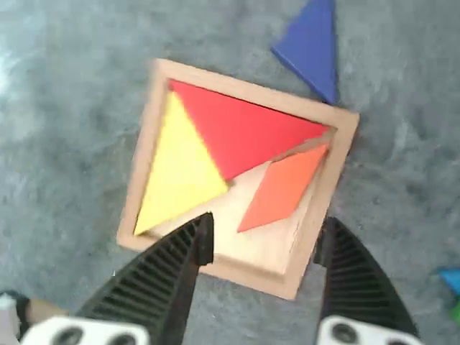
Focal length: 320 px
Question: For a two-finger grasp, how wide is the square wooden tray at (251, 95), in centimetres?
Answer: 12.4

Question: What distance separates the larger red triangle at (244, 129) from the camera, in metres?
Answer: 0.190

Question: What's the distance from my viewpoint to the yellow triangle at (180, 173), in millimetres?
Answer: 200

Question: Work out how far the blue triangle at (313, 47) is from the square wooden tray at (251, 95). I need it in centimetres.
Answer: 4.2

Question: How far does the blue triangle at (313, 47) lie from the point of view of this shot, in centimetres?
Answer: 17.9

